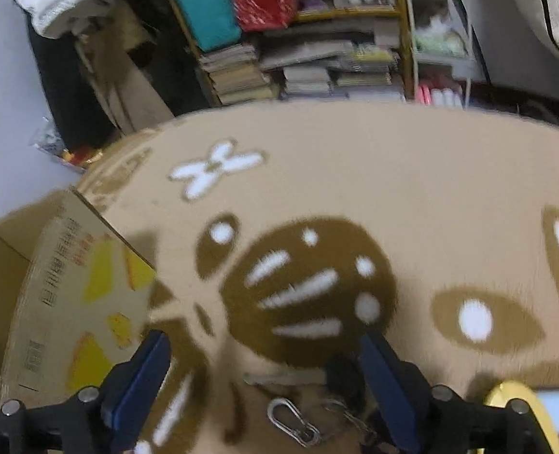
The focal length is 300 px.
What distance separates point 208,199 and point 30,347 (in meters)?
0.20

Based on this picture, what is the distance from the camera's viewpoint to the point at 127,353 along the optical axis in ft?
0.57

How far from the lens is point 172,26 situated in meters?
0.87

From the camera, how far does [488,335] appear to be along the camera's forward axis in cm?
14.5

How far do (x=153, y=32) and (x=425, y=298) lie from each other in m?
1.14

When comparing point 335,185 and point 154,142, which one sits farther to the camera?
point 154,142

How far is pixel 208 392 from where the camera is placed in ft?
0.55

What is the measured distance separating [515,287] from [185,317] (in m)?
0.24

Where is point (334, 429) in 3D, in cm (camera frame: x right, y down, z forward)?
(3.3, 11.4, 13.8)

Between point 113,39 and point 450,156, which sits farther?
point 113,39

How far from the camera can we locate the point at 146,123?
0.97 meters

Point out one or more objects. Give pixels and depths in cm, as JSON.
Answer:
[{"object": "brown-and-cream patterned rug", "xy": [411, 205], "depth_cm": 21.9}, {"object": "silver carabiner", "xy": [293, 422], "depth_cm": 14.6}, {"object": "black fob", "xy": [345, 381], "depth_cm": 15.2}, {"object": "cardboard box", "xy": [73, 296], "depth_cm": 13.7}, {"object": "yellow disc", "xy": [502, 393], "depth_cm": 9.9}]

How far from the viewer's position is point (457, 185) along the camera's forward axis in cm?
22.1

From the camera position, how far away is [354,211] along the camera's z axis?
8.93 inches

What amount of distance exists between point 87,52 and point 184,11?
33.6 centimetres

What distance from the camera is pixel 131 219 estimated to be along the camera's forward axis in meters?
0.29

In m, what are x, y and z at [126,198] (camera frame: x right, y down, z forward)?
(-0.180, -0.037, 0.320)

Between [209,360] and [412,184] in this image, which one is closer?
[209,360]
